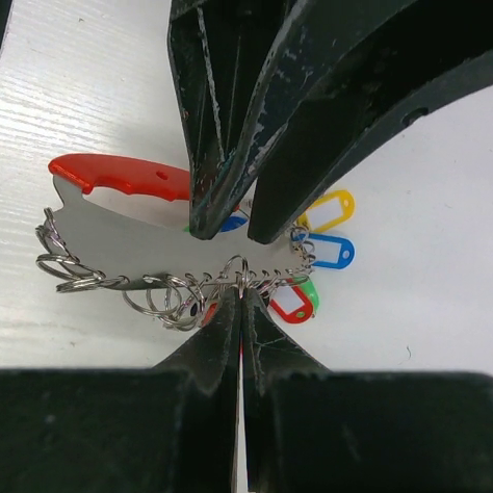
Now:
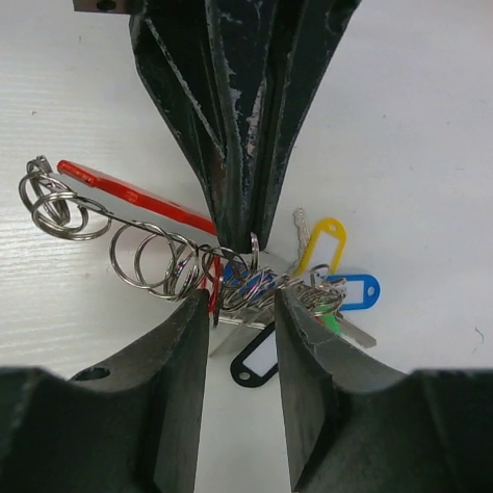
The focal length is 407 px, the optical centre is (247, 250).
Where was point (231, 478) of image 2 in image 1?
hidden
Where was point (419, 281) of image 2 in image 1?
[377, 294]
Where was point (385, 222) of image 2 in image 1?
[368, 233]
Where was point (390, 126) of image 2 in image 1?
[404, 147]
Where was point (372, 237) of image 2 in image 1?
[352, 244]
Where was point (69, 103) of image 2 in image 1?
[118, 21]
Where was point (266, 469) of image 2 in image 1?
hidden
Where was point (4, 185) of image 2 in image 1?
[33, 87]
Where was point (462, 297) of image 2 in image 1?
[406, 318]
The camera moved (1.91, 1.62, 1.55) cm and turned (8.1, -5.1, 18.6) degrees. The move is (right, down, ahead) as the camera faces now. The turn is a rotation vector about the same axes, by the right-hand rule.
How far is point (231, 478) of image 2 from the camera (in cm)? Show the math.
Same point in image 1: hidden, so can't triangulate
Depth ~ 20.9 cm
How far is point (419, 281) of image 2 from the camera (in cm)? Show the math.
Same point in image 1: (377, 294)
Lens distortion: small
With the camera's turn undone = (377, 294) rotated by (-8.1, 5.1, -18.6) degrees = (438, 302)
Parallax in y = 302 - 281 = 21 px
Pixels from centre = 302 - 250 = 52 px
Depth = (focal length * move down - pixels from centre * move ahead) / parallax = (407 * 1.62 - 52 * 1.55) / 21 = (659.34 - 80.6) / 21 = 578.74 / 21 = 27.6 cm
